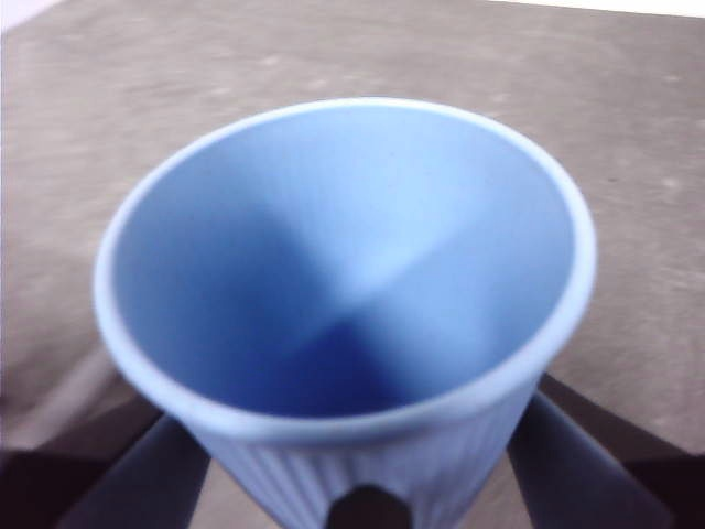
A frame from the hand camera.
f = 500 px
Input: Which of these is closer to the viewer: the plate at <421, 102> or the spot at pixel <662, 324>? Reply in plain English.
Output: No plate in view, so I can't say.
Input: Find the cup. Give the pixel, then the depth in cm.
Output: <343, 274>, 12.8 cm
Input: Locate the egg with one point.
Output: I can't see the egg here.
Input: Distance of the spot at pixel <249, 246> relative to the worktop at <640, 142>? Reply in plain English.
Output: Looks like 38.0 cm.
Input: What depth does the camera see the spot at pixel <457, 259> at? Reply in plain English.
Output: The depth is 11.3 cm.
